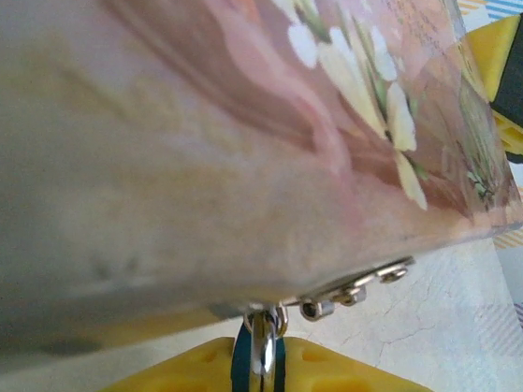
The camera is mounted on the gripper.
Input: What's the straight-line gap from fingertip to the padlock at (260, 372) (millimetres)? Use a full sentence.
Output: The Euclidean distance from the gripper fingertips to the padlock at (260, 372) is 27 millimetres.
